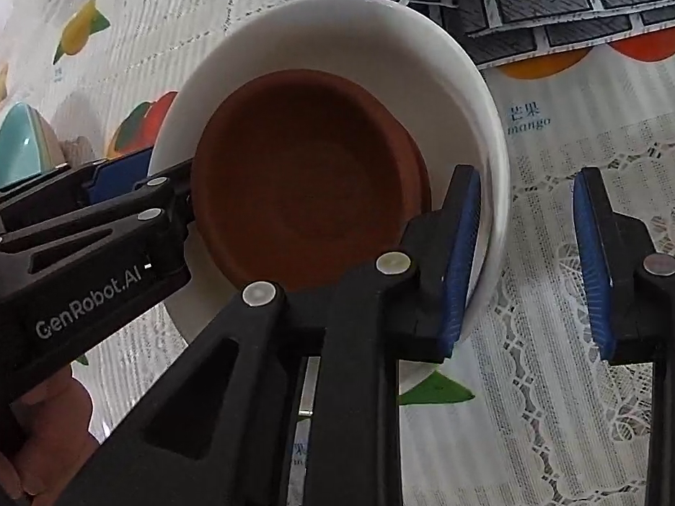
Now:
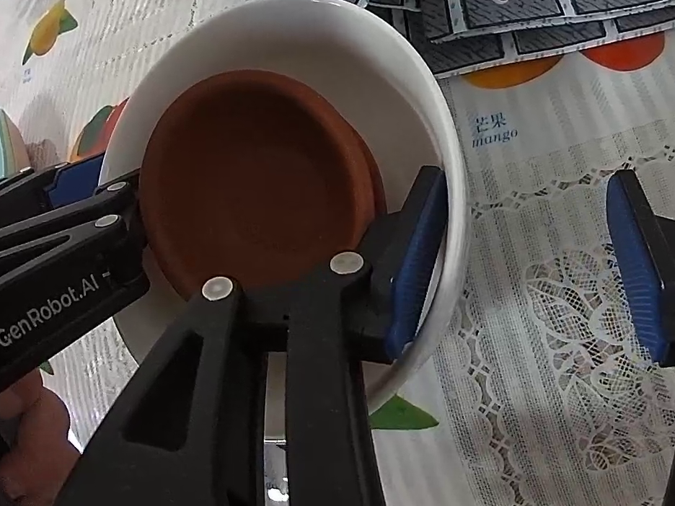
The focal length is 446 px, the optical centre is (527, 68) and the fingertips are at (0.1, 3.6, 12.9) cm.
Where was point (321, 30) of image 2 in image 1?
[368, 29]
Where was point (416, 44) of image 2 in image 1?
[457, 39]
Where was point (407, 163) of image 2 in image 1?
[450, 159]
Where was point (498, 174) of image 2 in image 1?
[533, 160]
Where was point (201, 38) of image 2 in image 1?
[248, 36]
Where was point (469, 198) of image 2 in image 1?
[505, 182]
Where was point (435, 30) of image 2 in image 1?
[472, 25]
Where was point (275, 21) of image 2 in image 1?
[322, 20]
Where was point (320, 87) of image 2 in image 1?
[367, 84]
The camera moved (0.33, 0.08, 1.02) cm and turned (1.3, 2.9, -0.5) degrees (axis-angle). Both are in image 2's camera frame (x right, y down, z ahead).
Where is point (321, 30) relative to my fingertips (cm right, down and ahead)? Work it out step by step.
Match in image 1: (368, 29)
Lens distortion: too large to triangulate
Estimated depth ≈ 11.7 cm
Right of the camera ≈ -5.9 cm
Down from the camera ≈ -1.1 cm
From the fingertips = (right, down, depth) − fingertips = (-5.9, -1.1, 11.7) − (0.1, 3.6, 12.9) = (-6.0, -4.7, -1.2) cm
Between the fingers? no
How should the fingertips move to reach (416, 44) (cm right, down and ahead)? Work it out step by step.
Match in image 1: (457, 39)
Lens distortion: too large to triangulate
Estimated depth ≈ 15.8 cm
Right of the camera = (x − centre x) × depth / focal length = (416 − 527) × 15.8 / 446 = -3.9 cm
Down from the camera = (y − centre y) × depth / focal length = (44 − 68) × 15.8 / 446 = -0.9 cm
From the fingertips = (right, down, depth) − fingertips = (-3.9, -0.9, 15.8) − (0.1, 3.6, 12.9) = (-4.0, -4.5, 2.9) cm
Between the fingers? no
